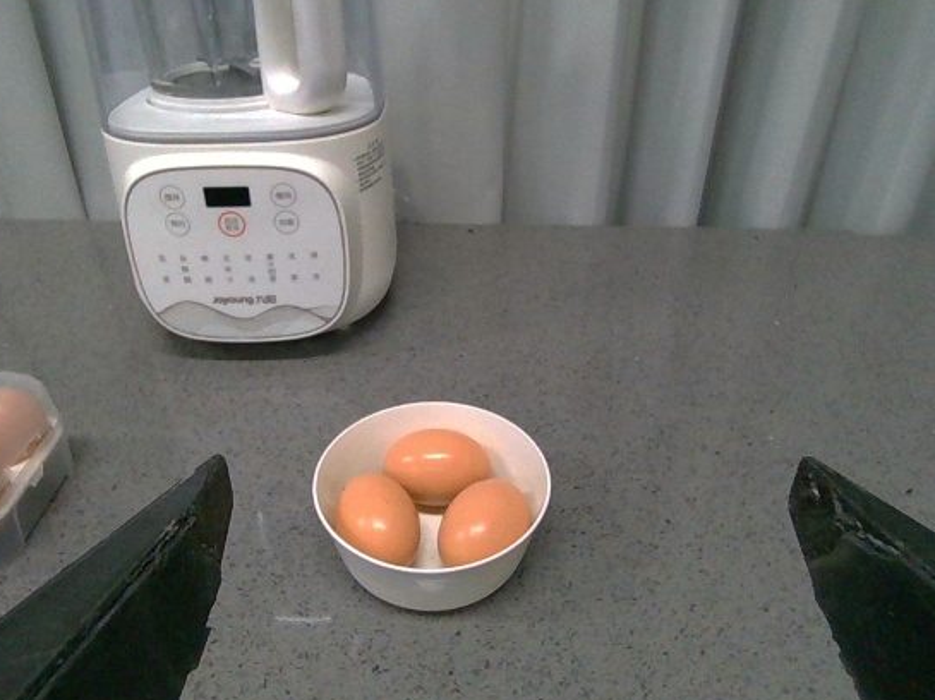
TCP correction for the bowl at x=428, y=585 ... 1 centimeter to the left, 19 centimeters down
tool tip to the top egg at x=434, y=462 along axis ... 20 centimeters
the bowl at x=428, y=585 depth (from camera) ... 31 centimeters
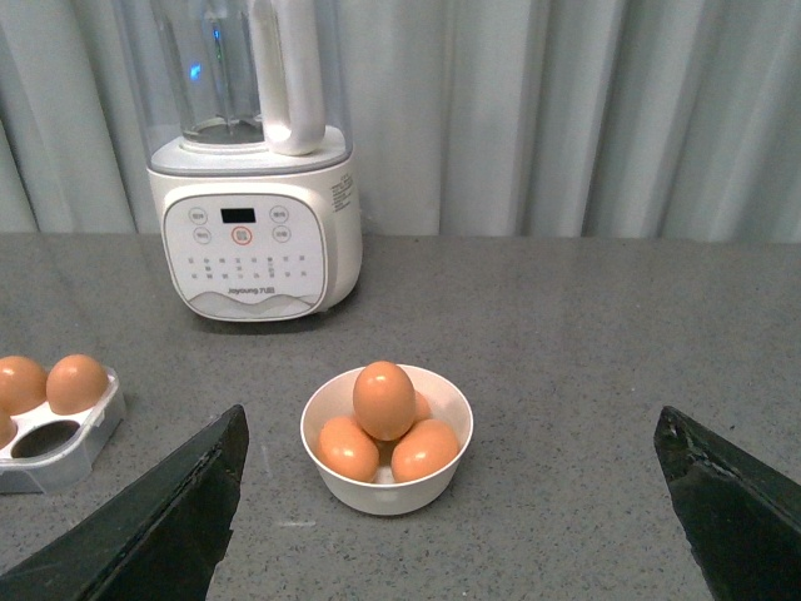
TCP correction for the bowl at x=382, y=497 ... 2 centimeters to the left, 19 centimeters down
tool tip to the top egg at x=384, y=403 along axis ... 17 centimeters
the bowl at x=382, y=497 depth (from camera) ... 31 centimeters
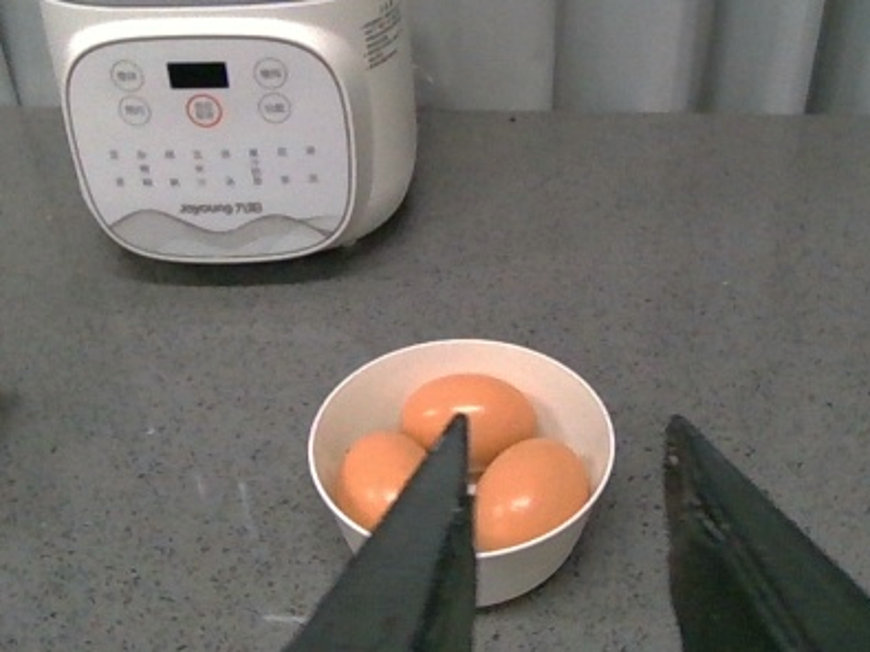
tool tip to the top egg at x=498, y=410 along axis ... 21 centimeters
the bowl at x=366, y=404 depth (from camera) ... 37 centimeters
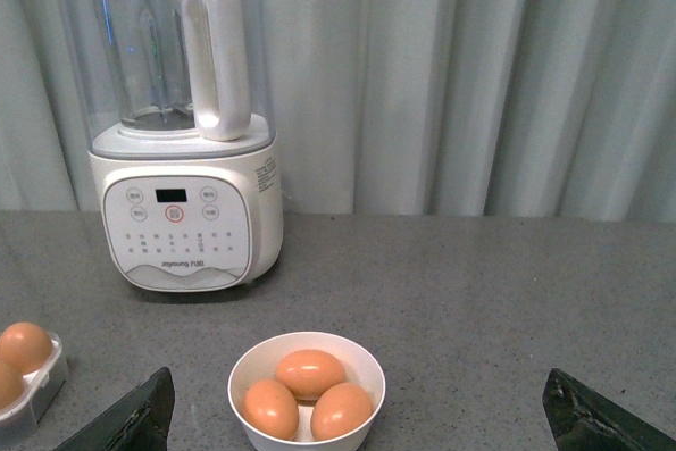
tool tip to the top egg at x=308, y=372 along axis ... 20 centimeters
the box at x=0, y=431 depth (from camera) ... 34 centimeters
